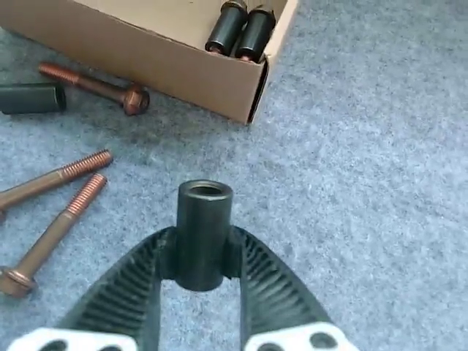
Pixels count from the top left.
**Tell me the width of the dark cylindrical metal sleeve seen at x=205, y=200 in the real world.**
0.018 m

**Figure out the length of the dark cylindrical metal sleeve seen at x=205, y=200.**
0.039 m

